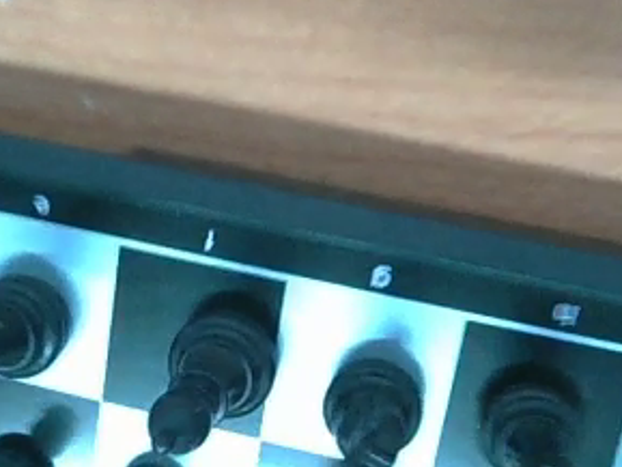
Say the depth of the spot at (407, 20). Measure in centimeters. Round it. Number only. 15
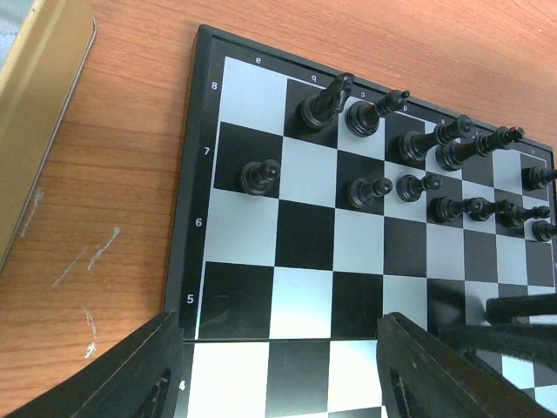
Say the depth of the spot at (49, 236). Measure in centimeters. Round it. Number only. 14
